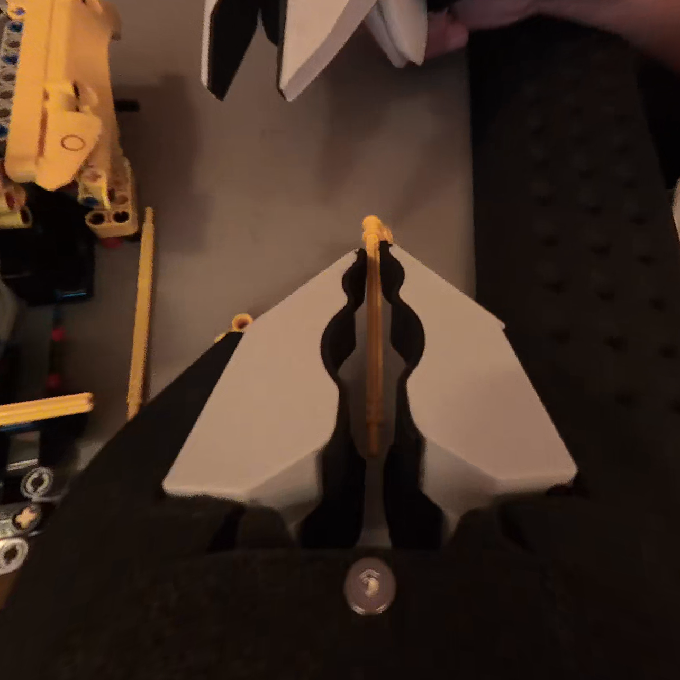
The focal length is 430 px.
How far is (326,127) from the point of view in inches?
8.05

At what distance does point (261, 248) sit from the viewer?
0.182 meters

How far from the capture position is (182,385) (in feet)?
0.282

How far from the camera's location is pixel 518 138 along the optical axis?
7.50 inches

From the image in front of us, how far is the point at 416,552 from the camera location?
0.056 meters

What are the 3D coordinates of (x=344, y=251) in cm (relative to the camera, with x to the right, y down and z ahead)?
(0.3, -4.1, 18.5)

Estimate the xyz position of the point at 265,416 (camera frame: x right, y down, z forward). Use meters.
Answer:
(-0.012, 0.013, 0.079)

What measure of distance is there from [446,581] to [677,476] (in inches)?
5.62

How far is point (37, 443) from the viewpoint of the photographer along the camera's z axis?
0.470ft

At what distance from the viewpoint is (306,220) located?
187 millimetres

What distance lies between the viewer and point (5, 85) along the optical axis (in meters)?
0.142

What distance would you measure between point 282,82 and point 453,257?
0.357 ft

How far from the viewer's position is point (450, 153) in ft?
0.679

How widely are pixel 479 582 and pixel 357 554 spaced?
0.58 inches

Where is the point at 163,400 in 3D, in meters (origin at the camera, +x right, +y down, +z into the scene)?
(-0.031, 0.010, 0.084)
